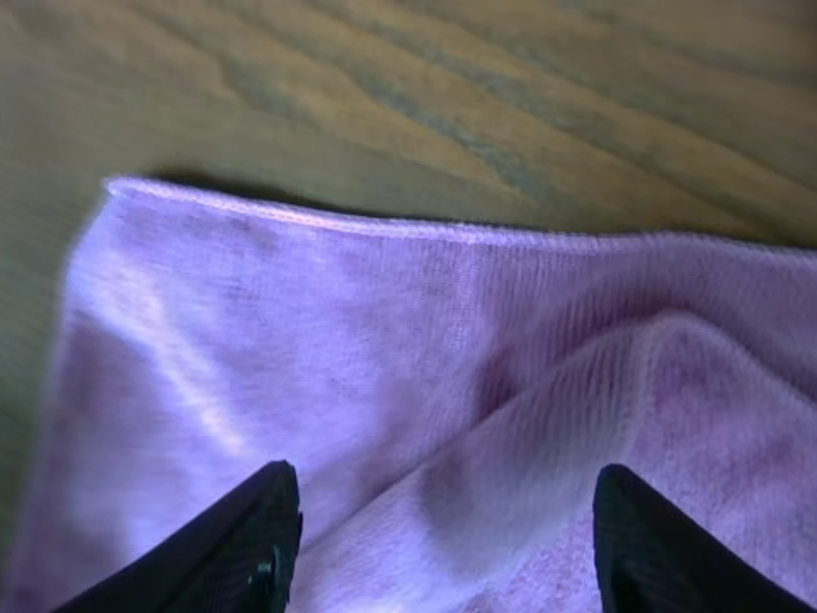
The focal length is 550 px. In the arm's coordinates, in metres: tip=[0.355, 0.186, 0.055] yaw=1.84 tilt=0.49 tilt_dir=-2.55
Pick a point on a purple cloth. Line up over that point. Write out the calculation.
Purple cloth: pixel (453, 363)
Going straight down, the gripper lands at: (481, 432)
Error right in the picture ≈ -0.009 m
Error up in the picture ≈ 0.020 m
Picture right, in the arm's axes = (cos(yaw), sin(yaw)) = (cos(1.84), sin(1.84)) = (-0.266, 0.964)
Picture up, in the arm's axes = (-sin(yaw), cos(yaw)) = (-0.964, -0.266)
Move = error right · picture right + error up · picture up = -0.009 · (-0.266, 0.964) + 0.020 · (-0.964, -0.266) = (-0.017, -0.014) m
Goal = tip + move = (0.355, 0.186) + (-0.017, -0.014) = (0.338, 0.172) m
Length of the move = √((-0.017)² + (-0.014)²) = 0.022 m
Lined up before the move (within 0.02 m)? 0.022 ≥ 0.02, so no
